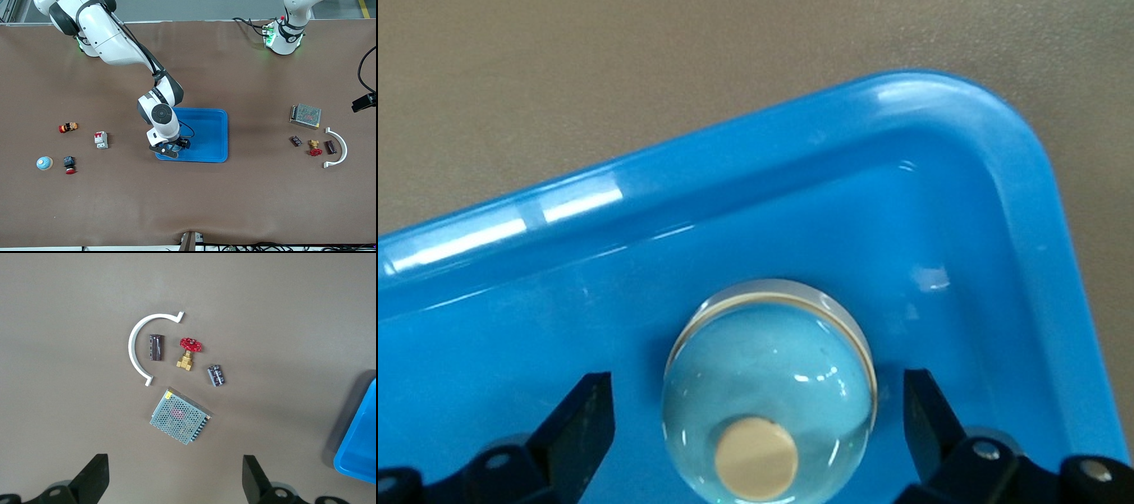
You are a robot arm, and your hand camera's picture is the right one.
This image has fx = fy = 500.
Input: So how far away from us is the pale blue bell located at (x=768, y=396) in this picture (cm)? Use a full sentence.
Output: By my estimate, the pale blue bell located at (x=768, y=396) is 12.1 centimeters from the camera.
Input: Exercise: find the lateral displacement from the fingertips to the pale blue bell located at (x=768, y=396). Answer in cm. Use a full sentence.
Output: The left-right offset of the pale blue bell located at (x=768, y=396) with respect to the end effector is 0.5 centimeters right.
